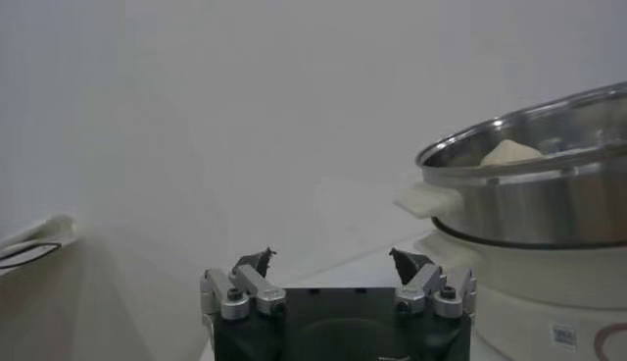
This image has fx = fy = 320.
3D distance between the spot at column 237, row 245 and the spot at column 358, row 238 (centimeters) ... 26
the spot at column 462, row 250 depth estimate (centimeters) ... 32
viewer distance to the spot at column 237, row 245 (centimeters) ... 69
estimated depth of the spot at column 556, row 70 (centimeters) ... 67
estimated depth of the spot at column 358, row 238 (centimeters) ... 71
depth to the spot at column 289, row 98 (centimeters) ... 64
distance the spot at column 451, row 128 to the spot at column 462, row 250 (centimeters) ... 43
